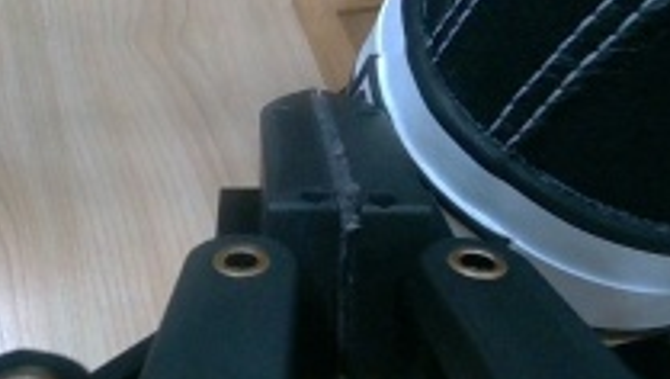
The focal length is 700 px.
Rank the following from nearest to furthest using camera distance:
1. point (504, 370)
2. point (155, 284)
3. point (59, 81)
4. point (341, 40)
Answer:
point (504, 370), point (155, 284), point (59, 81), point (341, 40)

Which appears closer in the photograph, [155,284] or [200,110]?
[155,284]

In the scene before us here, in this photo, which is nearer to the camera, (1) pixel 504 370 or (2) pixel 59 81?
(1) pixel 504 370

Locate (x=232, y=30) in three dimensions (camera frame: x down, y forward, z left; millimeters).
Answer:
(-93, 398, 60)

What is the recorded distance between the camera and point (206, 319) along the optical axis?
66 mm

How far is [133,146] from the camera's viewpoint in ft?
1.14

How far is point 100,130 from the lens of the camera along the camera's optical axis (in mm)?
349

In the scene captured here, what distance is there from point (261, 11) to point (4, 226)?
7.57 inches

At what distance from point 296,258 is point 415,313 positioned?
0.01 meters

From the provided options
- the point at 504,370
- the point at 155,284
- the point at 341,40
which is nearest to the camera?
the point at 504,370

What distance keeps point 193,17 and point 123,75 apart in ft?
0.19

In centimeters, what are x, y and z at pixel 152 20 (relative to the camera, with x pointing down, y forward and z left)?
(-9.8, 39.1, 10.7)

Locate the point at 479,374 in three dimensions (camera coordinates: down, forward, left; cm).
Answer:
(1.6, 6.4, -1.2)

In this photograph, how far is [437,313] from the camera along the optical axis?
7.2 centimetres

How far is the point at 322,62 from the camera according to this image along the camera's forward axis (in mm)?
389

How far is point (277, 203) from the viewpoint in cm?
8.3

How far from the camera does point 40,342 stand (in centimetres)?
29.2

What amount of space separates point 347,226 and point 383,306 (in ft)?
0.03

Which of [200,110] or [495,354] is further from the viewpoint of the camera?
[200,110]

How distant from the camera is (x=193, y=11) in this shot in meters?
0.40

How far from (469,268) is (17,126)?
0.32 metres

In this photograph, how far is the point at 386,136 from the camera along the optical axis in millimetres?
100

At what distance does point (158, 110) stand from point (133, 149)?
0.03m
